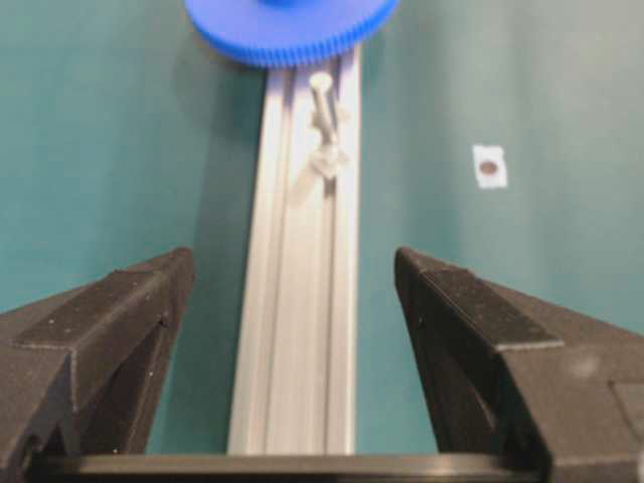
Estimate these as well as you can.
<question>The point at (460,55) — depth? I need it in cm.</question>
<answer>46.3</answer>
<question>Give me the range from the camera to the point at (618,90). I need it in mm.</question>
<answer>427</answer>
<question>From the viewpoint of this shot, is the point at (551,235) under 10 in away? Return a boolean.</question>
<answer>False</answer>
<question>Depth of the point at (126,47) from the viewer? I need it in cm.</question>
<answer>51.9</answer>
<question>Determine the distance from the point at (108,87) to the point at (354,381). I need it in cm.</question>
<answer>30.7</answer>
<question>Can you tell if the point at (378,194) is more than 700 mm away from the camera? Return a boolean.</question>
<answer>False</answer>
